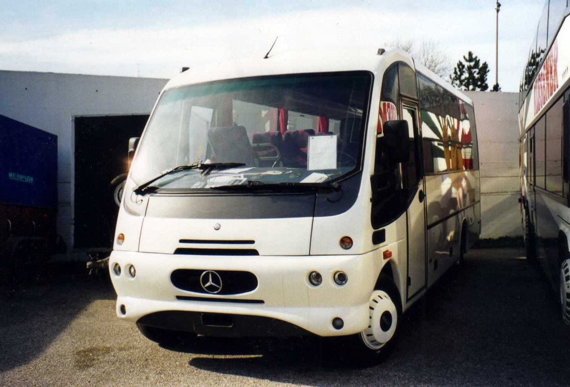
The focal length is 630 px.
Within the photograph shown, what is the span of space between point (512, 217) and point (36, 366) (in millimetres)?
12263

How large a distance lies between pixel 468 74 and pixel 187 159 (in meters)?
61.0

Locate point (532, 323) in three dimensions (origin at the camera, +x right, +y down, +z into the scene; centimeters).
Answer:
(263, 139, 667)

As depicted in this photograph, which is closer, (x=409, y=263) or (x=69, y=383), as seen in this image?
(x=69, y=383)

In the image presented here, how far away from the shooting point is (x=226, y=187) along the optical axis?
4969 millimetres

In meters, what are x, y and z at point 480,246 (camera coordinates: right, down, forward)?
(4.45, 1.20, 14.27)

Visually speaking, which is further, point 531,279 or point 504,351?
point 531,279

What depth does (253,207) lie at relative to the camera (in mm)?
4816

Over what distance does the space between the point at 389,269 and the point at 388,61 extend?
6.04ft

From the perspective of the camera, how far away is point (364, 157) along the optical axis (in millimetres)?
4941

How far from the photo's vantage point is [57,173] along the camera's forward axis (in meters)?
11.4

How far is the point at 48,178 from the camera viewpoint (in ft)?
36.2

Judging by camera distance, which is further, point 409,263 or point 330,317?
point 409,263

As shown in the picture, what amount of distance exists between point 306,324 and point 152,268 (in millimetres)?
1303

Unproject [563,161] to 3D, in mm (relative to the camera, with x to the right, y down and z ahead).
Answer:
(2402, -276, 5410)

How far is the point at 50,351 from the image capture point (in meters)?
5.84

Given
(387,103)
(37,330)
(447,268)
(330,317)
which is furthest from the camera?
(447,268)

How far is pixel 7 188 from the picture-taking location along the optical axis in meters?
9.31

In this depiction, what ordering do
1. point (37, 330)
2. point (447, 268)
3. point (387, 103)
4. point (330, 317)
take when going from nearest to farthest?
1. point (330, 317)
2. point (387, 103)
3. point (37, 330)
4. point (447, 268)

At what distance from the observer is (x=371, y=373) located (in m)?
4.96

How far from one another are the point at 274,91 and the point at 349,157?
0.98m

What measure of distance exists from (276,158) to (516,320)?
3508 mm

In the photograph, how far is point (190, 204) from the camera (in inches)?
197
